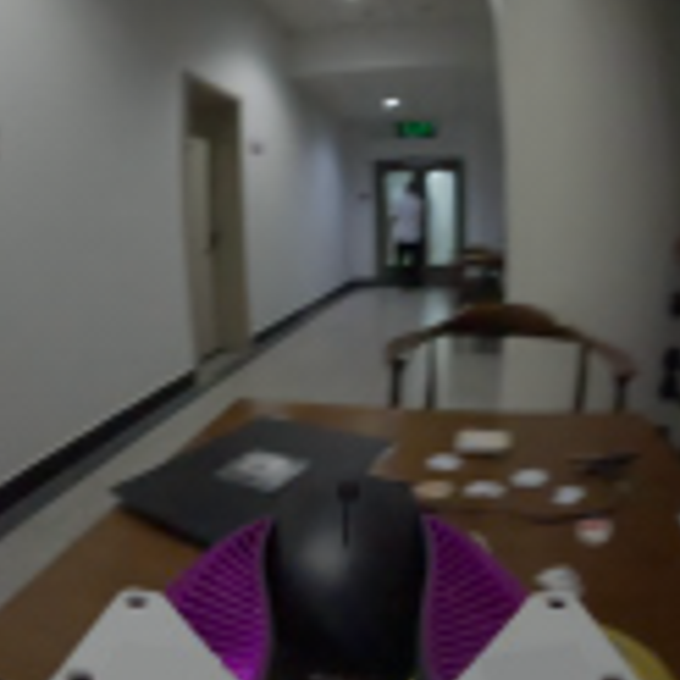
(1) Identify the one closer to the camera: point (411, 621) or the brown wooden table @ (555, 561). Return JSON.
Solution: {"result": "point (411, 621)"}
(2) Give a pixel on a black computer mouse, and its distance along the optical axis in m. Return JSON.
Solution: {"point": [345, 583], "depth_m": 0.110}
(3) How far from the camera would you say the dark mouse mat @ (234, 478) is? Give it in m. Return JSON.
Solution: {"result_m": 0.551}
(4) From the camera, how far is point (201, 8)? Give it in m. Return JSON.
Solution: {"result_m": 2.654}
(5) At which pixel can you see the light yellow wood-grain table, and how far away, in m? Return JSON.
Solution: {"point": null, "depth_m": null}
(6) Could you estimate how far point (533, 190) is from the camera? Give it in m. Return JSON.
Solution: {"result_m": 1.572}
